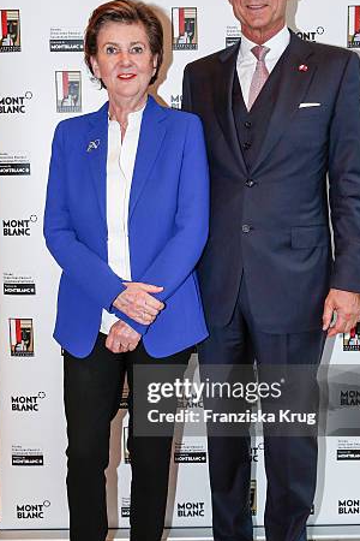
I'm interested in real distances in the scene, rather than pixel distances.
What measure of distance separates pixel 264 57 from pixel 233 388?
0.97m

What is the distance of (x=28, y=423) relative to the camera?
266 centimetres

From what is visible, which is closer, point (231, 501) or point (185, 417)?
point (231, 501)

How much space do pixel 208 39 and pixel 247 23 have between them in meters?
0.50

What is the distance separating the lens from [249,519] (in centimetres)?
233

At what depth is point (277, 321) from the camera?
2.01 metres

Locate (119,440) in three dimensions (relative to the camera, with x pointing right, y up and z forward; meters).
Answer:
(-0.23, -0.64, 2.69)

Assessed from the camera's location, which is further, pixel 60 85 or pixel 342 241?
pixel 60 85

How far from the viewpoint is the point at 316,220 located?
2.00 meters

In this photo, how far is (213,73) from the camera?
2.09m

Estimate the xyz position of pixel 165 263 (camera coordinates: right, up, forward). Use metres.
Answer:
(-0.04, 0.02, 1.91)

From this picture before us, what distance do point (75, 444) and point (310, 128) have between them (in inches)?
43.4

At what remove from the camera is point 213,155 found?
6.67 feet

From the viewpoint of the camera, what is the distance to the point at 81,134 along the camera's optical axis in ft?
6.63

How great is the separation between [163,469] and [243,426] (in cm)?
30

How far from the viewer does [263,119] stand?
6.40ft

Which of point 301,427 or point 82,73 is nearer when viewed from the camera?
point 301,427

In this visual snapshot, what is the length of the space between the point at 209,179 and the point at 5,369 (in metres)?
1.13

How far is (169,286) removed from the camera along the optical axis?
75.2 inches

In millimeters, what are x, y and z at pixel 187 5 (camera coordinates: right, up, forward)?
(27, 897, 2437)

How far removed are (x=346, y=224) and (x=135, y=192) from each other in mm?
586
